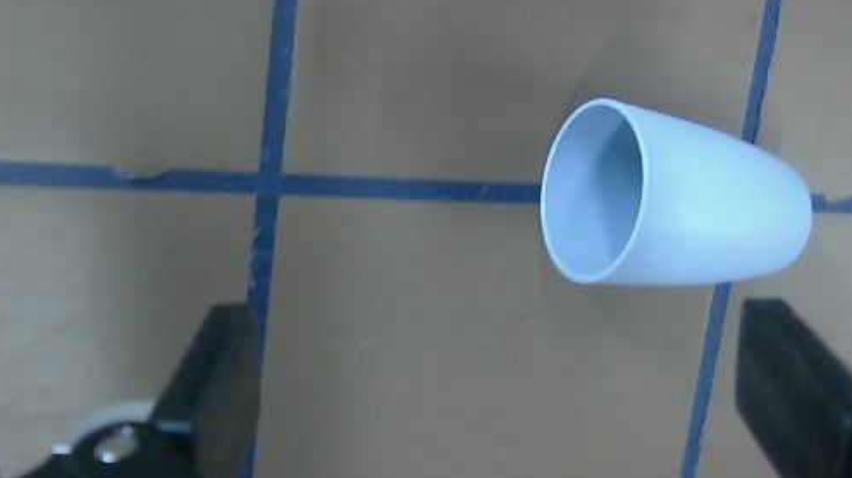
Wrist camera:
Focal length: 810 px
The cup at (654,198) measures 7.0 cm across.
